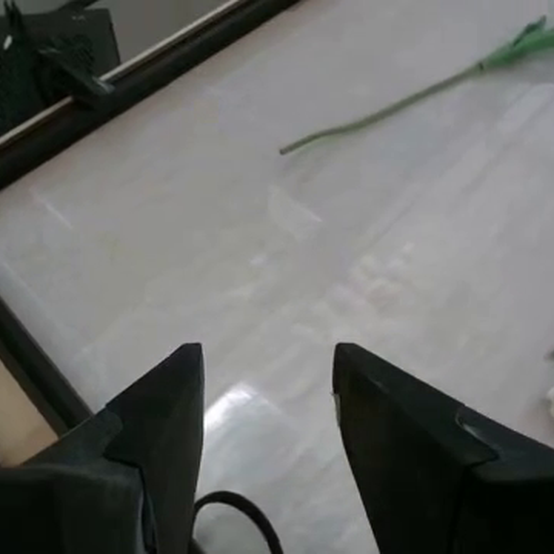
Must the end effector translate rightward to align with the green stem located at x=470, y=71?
yes
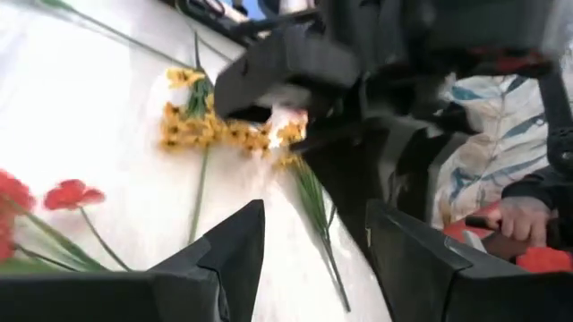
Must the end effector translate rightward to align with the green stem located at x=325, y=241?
yes
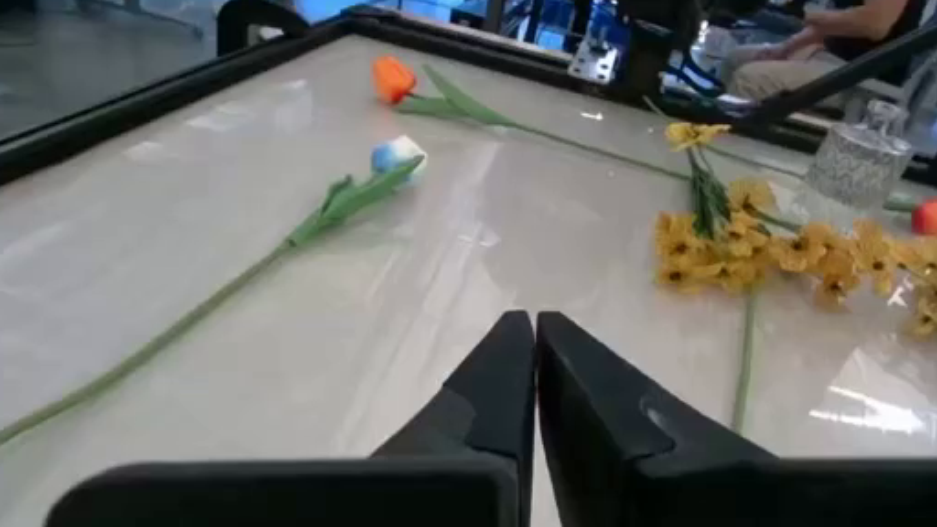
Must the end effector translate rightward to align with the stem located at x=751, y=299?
yes
